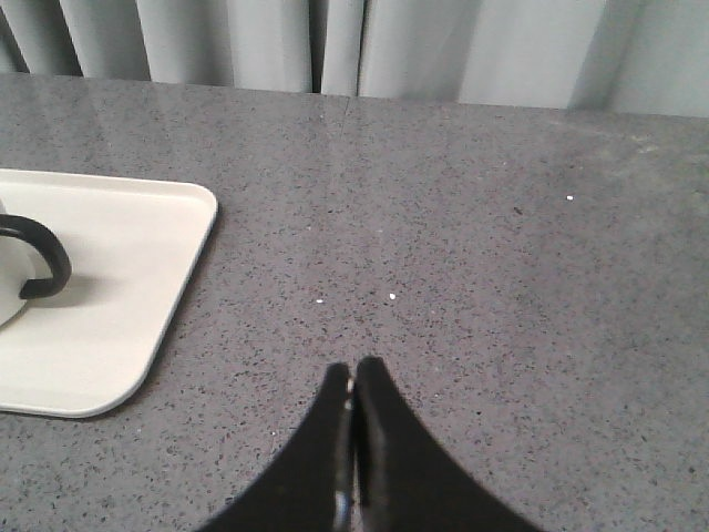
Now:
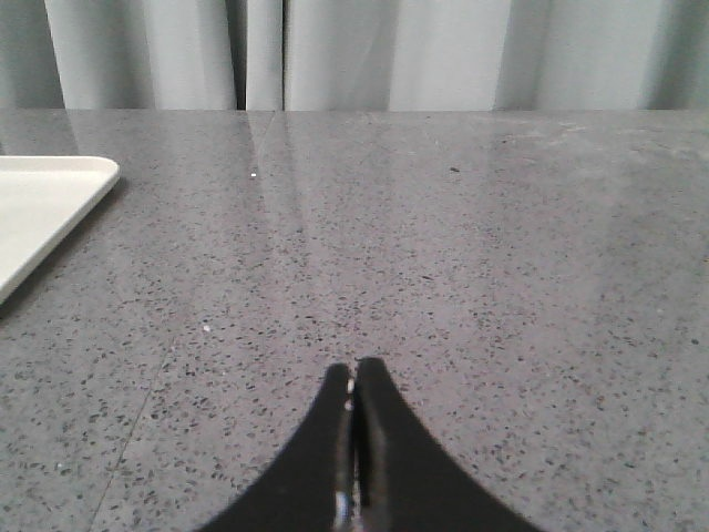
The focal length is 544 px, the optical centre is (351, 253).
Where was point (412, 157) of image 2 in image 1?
[478, 187]
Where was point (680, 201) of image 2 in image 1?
out of view
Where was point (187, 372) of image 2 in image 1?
hidden
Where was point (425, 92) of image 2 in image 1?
[501, 81]
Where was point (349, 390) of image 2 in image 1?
on the gripper
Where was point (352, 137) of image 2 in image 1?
[423, 150]
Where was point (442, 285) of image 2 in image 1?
[490, 378]
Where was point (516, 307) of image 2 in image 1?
[549, 413]
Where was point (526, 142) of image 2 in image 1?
[594, 169]
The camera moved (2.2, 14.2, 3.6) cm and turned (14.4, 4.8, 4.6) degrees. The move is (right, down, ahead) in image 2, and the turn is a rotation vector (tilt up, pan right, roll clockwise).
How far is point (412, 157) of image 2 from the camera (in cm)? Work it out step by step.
Match in image 1: (478, 187)
Lens distortion: small
Corrected for the turn = (478, 187) rotated by (-14.4, -4.8, -4.6) degrees = (430, 316)
Disparity in y = 316 − 157 = 159 px
Pixels from centre = 316 − 253 = 63 px
Depth = (focal length × move down − pixels from centre × move ahead) / disparity = (544 × 14.2 − 63 × 3.6) / 159 = (7724.8 − 226.8) / 159 = 7498 / 159 = 47.2 cm
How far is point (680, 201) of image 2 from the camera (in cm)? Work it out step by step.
Match in image 1: out of view, so can't triangulate
Estimated depth ≈ 39.0 cm
